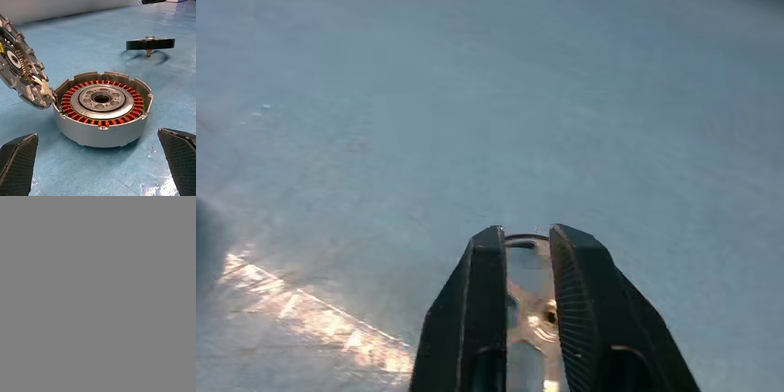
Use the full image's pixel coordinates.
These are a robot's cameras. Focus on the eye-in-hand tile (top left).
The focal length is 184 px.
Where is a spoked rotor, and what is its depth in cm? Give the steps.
Location: (150, 43)
Opposite edges: (126, 46), (174, 46)
Apparent span = 174 − 126 = 48 px
Physical span ≈ 7.9 cm
Depth = focal length × physical span / apparent span = 184 × 7.9 / 48 = 30.3 cm
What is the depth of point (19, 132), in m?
0.180
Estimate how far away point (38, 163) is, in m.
0.151
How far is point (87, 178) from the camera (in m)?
0.140
